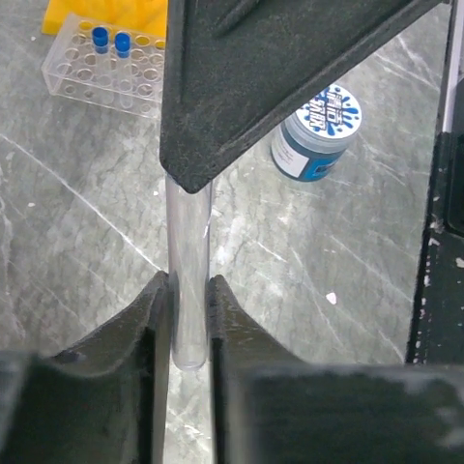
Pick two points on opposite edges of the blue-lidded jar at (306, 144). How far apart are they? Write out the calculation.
True span: about 8.9 cm
Edge pixels: (284, 173), (347, 92)
Span in the image = sqrt((347 - 284)^2 + (173 - 92)^2) = 103 px
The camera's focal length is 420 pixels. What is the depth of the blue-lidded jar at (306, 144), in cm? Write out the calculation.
Depth = focal length * true span / span in the image = 420 * 8.9 / 103 = 36.3 cm
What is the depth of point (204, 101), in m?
0.09
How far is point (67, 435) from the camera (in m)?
0.05
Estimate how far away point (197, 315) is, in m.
0.13
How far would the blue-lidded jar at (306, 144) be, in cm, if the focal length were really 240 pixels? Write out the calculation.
Depth = focal length * true span / span in the image = 240 * 8.9 / 103 = 20.7 cm
